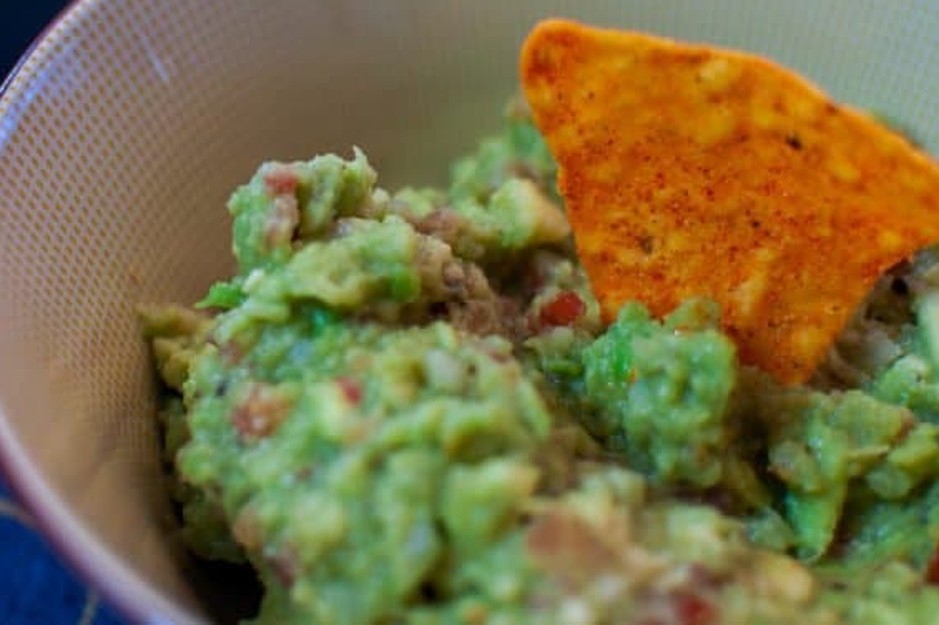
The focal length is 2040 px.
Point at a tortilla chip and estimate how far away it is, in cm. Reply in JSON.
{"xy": [730, 187], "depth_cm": 23.2}
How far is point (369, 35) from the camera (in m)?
0.273
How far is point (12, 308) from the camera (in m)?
0.217
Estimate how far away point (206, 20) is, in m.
0.257
